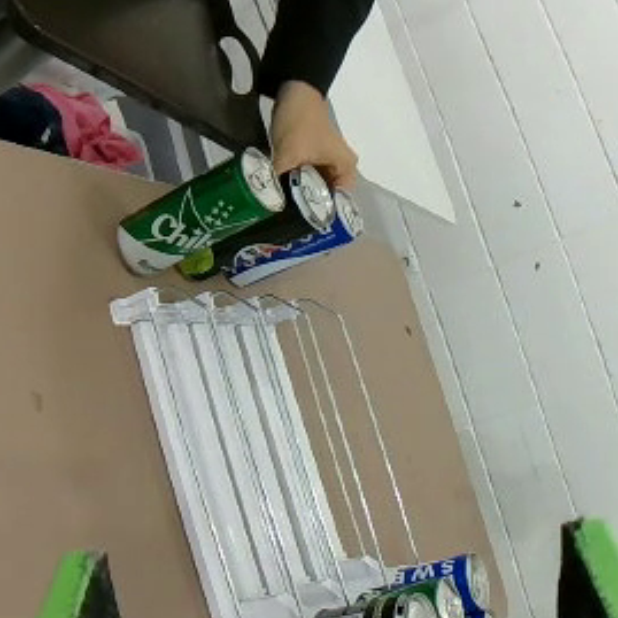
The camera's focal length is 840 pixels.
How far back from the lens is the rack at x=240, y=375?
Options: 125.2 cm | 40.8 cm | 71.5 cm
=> 71.5 cm
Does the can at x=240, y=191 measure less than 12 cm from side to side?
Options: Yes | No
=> Yes
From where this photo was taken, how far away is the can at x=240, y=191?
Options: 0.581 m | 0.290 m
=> 0.581 m
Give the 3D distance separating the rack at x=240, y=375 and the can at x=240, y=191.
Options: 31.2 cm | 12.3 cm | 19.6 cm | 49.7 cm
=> 19.6 cm
